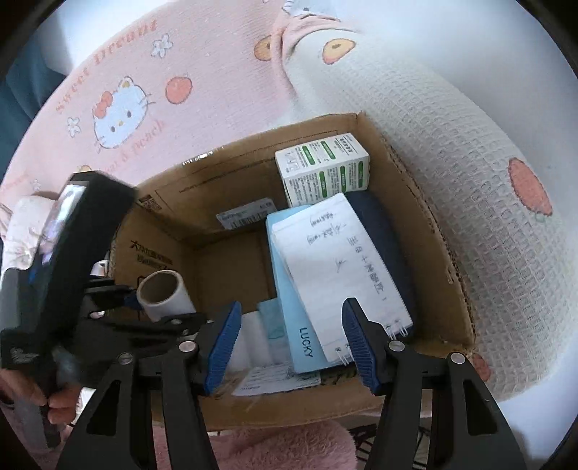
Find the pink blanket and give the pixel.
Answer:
[119, 61]

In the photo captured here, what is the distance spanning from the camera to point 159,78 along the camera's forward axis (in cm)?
33.1
